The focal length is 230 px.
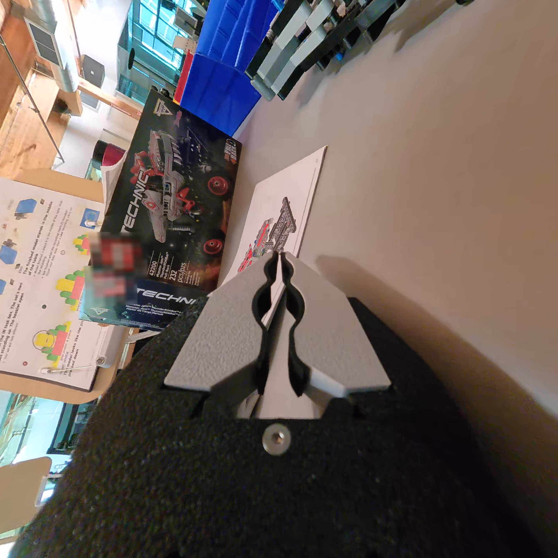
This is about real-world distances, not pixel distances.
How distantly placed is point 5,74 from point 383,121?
21.196 feet

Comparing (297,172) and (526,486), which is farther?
(297,172)

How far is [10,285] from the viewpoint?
35.7 centimetres

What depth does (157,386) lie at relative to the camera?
64mm

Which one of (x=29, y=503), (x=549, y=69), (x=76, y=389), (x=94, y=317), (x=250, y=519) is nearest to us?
(x=250, y=519)

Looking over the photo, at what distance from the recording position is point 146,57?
4.97 meters

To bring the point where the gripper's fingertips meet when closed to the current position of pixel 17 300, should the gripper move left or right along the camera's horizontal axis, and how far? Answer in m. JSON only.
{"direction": "left", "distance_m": 0.398}

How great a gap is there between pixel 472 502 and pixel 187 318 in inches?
3.36

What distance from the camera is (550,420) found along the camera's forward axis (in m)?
0.06

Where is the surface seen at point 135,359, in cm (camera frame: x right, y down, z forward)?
(-4.4, 2.4, 7.1)

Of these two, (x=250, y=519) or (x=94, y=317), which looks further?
(x=94, y=317)

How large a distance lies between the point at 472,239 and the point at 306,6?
18.4cm

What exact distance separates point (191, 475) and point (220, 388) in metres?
0.02

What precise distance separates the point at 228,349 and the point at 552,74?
0.14m

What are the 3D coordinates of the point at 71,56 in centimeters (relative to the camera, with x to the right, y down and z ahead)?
(-361.9, -389.3, 409.2)

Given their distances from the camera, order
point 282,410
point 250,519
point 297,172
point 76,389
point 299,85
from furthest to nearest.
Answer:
point 76,389 → point 299,85 → point 297,172 → point 282,410 → point 250,519

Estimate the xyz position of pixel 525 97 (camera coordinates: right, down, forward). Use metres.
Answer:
(0.090, -0.066, 0.085)

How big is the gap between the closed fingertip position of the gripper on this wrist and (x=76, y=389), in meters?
0.40

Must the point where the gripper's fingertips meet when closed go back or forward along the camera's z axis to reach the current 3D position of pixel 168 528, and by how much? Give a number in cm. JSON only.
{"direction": "back", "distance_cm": 11.4}

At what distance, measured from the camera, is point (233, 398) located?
0.226 feet

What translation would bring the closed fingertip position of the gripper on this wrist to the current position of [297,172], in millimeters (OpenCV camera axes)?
(17, -82, 60)

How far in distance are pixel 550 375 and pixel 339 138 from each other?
172 mm

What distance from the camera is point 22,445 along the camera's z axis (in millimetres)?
3903

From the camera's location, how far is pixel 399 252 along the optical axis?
111 millimetres

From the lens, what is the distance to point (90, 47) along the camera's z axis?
4.74 meters

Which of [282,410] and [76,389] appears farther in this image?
[76,389]

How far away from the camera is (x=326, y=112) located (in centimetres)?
19.7
